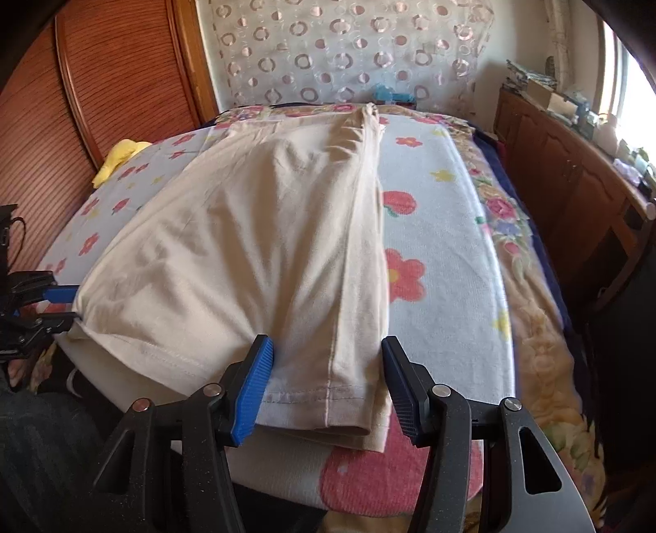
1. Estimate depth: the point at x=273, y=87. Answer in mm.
1693 mm.
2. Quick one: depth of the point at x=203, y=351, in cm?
Its depth is about 12.6 cm.
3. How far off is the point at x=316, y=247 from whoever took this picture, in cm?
I'd say 14.7 cm.
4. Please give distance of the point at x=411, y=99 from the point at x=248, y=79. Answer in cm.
Around 139.6 cm.
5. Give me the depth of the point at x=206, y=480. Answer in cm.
I'd say 4.0 cm.
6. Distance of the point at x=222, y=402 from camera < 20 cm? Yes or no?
Yes
